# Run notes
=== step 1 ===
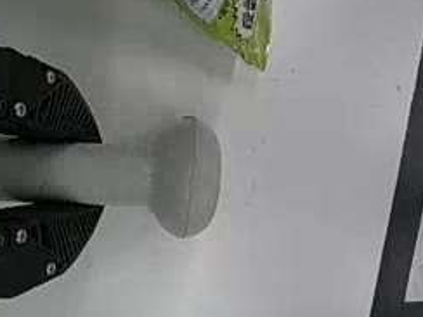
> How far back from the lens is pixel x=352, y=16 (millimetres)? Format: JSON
{"result_mm": 359}
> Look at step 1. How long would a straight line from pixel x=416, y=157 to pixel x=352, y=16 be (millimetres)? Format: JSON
{"result_mm": 1843}
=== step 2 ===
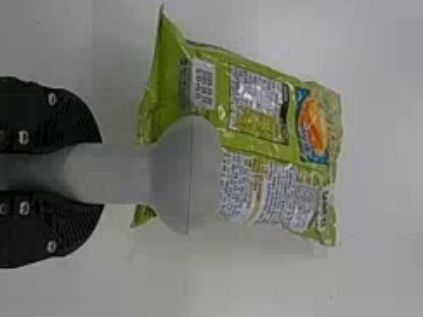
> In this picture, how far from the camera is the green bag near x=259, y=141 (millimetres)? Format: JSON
{"result_mm": 311}
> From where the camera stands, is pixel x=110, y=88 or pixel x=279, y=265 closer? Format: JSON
{"result": "pixel x=110, y=88"}
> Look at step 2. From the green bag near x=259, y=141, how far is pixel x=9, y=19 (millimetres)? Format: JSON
{"result_mm": 211}
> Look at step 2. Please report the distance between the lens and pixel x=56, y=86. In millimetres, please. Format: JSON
{"result_mm": 293}
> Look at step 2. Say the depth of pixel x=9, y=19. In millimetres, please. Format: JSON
{"result_mm": 282}
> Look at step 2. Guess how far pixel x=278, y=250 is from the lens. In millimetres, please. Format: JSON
{"result_mm": 378}
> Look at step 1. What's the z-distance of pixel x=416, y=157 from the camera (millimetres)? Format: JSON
{"result_mm": 1942}
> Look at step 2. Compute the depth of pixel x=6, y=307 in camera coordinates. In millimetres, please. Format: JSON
{"result_mm": 255}
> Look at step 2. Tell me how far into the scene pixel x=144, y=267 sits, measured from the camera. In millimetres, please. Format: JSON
{"result_mm": 307}
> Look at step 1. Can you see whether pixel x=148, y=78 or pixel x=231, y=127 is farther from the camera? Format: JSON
{"result": "pixel x=231, y=127"}
